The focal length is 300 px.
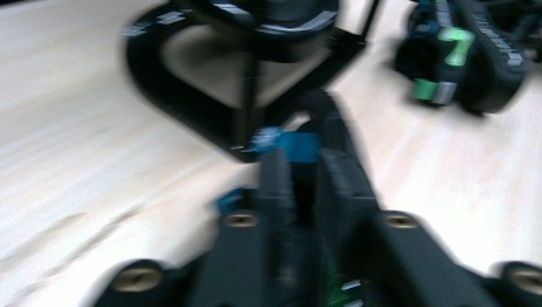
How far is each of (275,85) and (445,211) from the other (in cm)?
19.9

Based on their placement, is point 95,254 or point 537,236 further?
point 537,236

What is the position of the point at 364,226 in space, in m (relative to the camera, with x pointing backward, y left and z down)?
(-0.078, -0.025, 0.019)

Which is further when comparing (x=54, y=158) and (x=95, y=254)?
(x=54, y=158)

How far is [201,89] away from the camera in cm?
27.6

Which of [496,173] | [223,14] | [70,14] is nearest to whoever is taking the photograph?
[223,14]

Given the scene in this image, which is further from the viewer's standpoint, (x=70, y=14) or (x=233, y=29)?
(x=70, y=14)

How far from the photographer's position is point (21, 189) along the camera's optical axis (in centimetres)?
20.3

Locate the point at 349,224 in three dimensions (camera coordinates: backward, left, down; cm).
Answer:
(-7.8, -2.1, 1.9)

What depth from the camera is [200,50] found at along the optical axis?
344 millimetres

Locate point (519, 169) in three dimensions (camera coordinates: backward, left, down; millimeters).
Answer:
(-279, -239, 15)

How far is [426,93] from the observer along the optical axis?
307mm

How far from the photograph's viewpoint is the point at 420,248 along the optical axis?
6.1 cm

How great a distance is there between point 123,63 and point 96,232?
178mm

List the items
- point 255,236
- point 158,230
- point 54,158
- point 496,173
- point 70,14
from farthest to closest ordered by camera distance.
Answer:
point 70,14 → point 496,173 → point 54,158 → point 158,230 → point 255,236

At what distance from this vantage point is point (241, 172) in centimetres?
23.6

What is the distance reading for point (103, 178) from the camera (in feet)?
0.708

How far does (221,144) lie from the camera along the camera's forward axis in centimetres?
24.2

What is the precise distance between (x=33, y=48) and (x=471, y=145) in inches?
17.90

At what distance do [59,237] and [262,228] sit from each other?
6.98 inches

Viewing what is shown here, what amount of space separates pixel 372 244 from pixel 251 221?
0.030 m

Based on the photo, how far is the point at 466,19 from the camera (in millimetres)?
319
